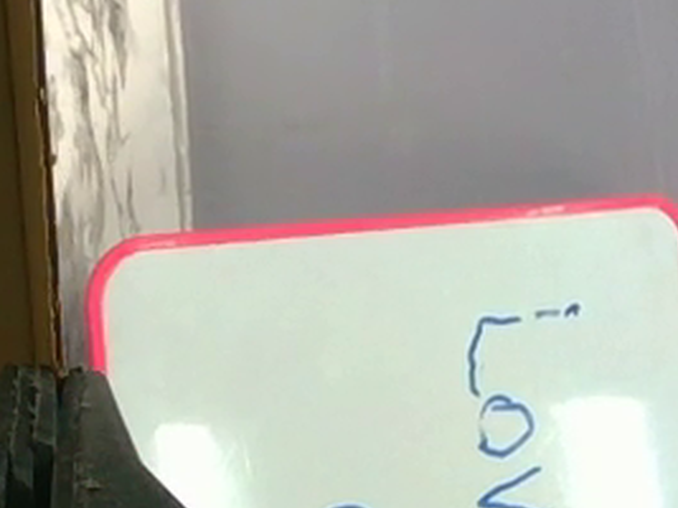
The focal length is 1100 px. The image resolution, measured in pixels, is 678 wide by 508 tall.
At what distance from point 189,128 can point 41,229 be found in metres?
0.45

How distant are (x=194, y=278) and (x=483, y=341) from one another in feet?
0.45

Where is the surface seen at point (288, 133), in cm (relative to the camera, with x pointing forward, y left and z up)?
(61.0, 3.0, 6.6)

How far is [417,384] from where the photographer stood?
1.571 feet

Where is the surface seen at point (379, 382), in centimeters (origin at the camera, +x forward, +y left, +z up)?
(47.0, -1.4, -5.3)

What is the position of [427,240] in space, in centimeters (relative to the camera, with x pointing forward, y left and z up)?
(48.3, -3.5, 0.6)

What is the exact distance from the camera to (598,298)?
528mm

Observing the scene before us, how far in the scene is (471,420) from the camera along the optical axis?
0.49 metres

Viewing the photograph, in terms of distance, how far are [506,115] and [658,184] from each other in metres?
0.08

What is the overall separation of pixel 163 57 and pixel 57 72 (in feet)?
0.48

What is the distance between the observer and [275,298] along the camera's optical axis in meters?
0.45

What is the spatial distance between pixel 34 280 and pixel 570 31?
45.1 centimetres

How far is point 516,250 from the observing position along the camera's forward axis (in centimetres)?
50.7

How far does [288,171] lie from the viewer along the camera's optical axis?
61.1 cm

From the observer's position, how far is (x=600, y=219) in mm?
531

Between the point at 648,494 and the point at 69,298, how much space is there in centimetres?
28.1

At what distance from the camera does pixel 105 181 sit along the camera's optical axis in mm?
481

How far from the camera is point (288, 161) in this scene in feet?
2.00
